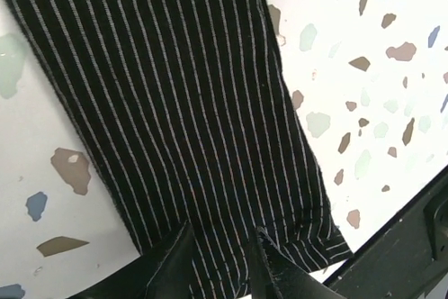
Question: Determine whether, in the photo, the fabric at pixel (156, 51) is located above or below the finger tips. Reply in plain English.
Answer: In the photo, the fabric at pixel (156, 51) is above the finger tips.

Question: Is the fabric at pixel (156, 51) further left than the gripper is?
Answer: Yep

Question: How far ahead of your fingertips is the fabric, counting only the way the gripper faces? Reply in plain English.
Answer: 4.6 cm forward.

